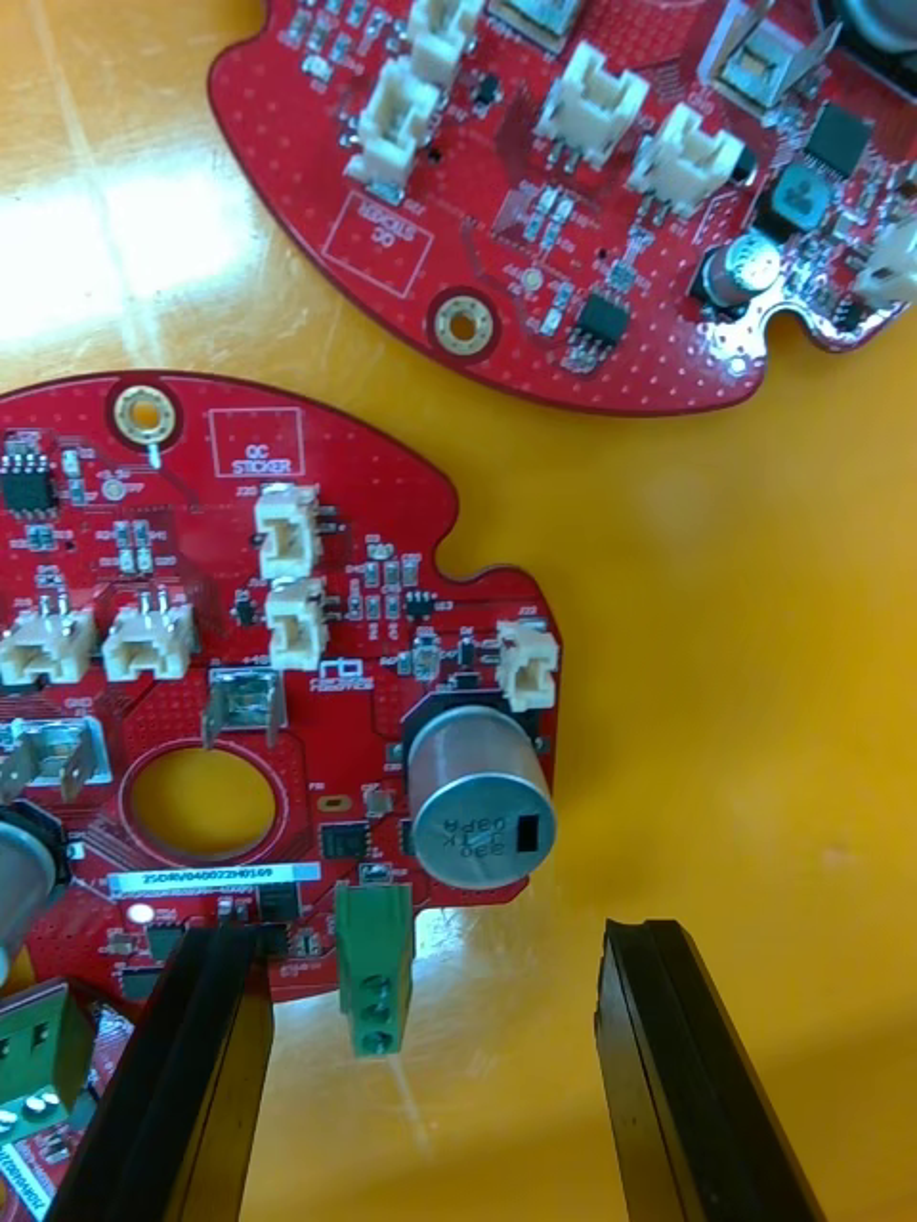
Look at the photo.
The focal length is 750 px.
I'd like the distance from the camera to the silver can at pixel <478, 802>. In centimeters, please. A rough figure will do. About 8 cm from the camera.
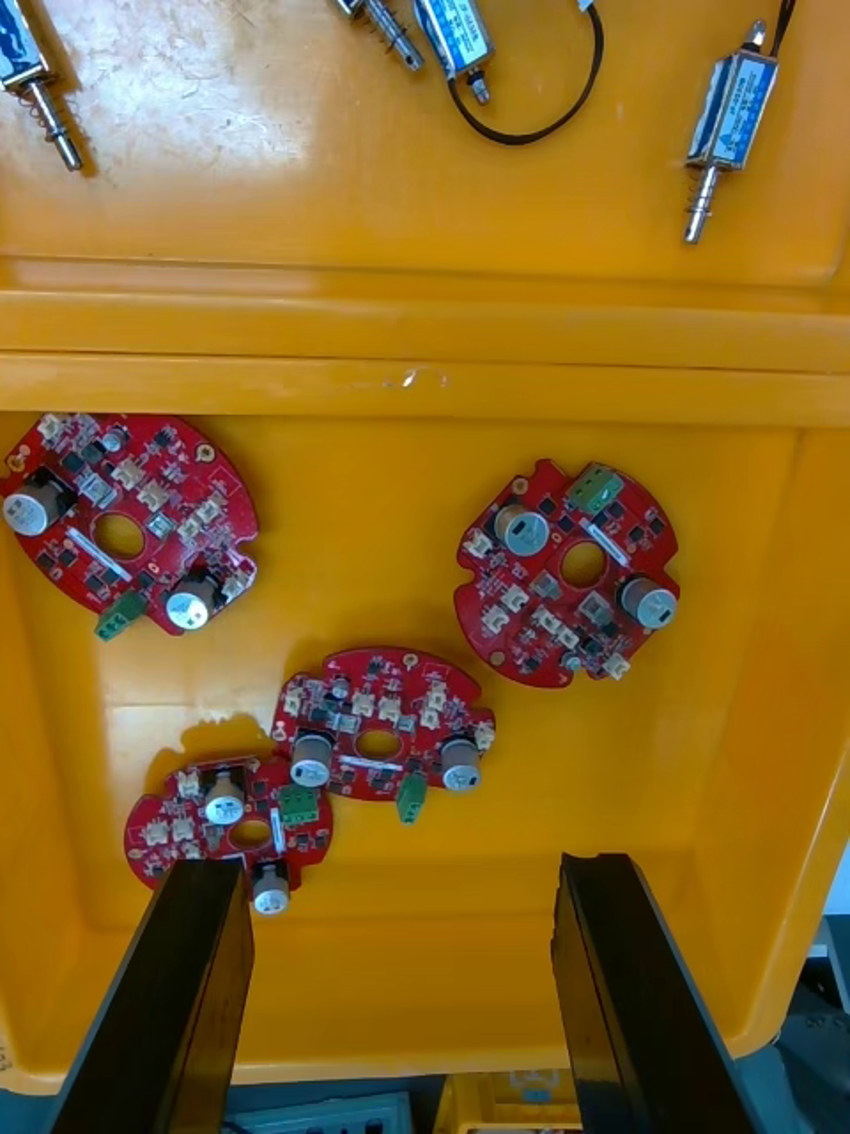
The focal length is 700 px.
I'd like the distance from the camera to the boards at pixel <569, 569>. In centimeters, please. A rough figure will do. About 28 cm from the camera.
